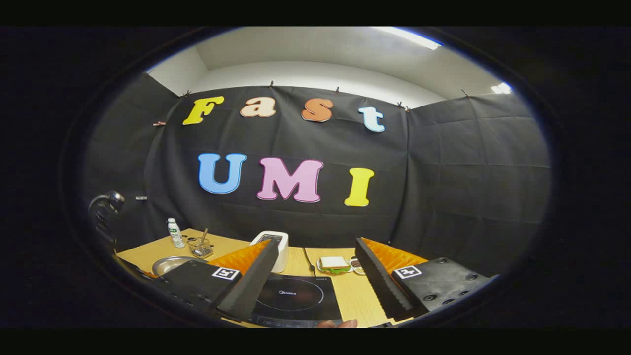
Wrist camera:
What's the distance from my viewpoint to the cooktop at 296,298?
32.0 centimetres
Tell me the distance from the viewpoint to pixel 252,166.
80.6 centimetres
How far is pixel 276,99 away from the cooktop at 296,298?
117.4 centimetres
Distance of pixel 384,222 from the lens?
89.7 centimetres
